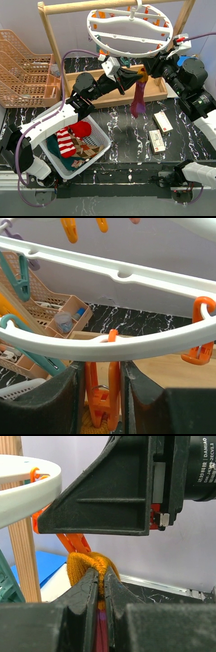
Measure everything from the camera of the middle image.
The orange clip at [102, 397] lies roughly 2.6 centimeters from the fingertips.
